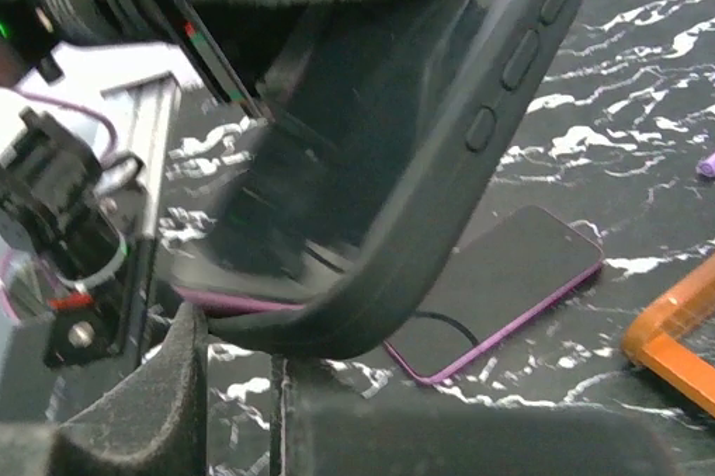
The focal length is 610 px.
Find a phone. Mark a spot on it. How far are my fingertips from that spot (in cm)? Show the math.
Where the fingertips would meet: at (249, 320), depth ≈ 14.9 cm
Phone: at (531, 259), depth ≈ 40.0 cm
Ahead = object depth - fingertip depth = 40.0 - 14.9 = 25.1 cm
Right of the fingertips ≈ 17.2 cm
Down from the fingertips ≈ -1.0 cm
Distance = sqrt(ahead^2 + right^2 + down^2) = sqrt(25.1^2 + 17.2^2 + (-1.0)^2) = 30.4 cm
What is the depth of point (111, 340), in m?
0.475
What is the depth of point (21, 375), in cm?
48.8
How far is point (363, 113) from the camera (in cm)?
11.9
